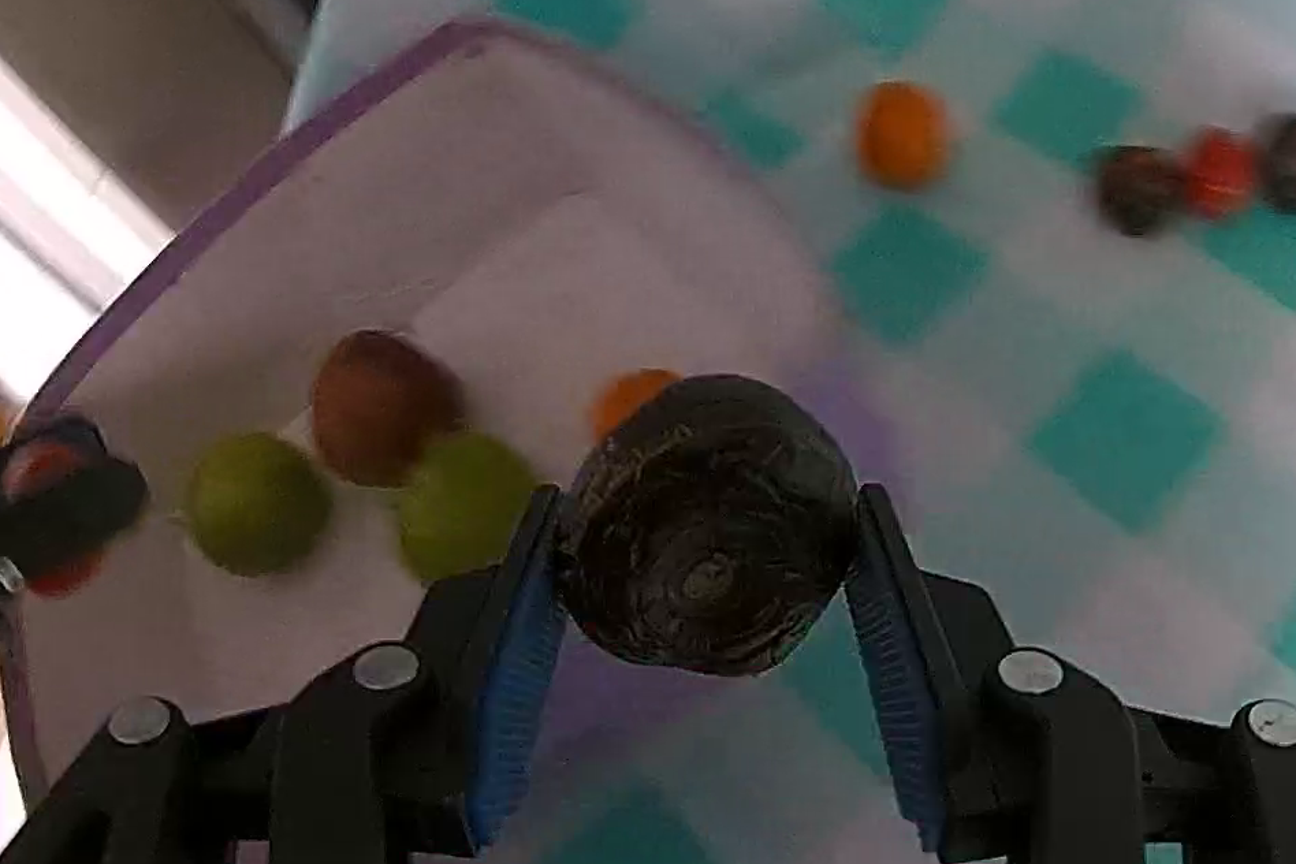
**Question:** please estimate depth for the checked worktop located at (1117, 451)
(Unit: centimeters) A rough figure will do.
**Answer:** Approximately 27 cm

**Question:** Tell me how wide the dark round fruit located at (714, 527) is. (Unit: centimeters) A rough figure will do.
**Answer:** Approximately 4 cm

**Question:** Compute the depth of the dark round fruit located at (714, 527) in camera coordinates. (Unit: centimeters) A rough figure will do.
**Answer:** Approximately 11 cm

